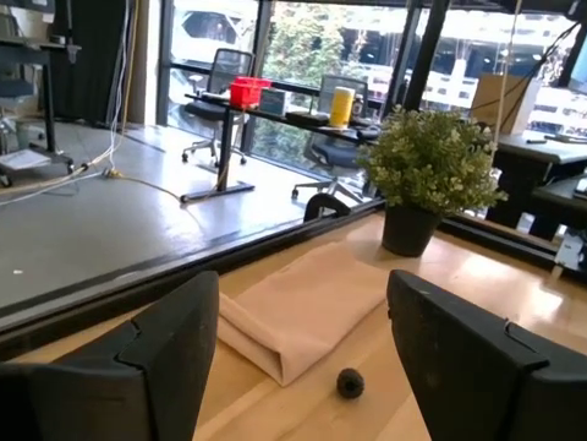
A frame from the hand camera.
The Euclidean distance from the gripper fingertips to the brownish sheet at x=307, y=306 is 32.7 cm.
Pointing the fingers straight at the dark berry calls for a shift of 6.4 cm to the right and 18.1 cm down.
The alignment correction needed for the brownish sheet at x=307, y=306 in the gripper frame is 3.8 cm to the right and 17.4 cm down.
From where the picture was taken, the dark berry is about 32.7 cm away.
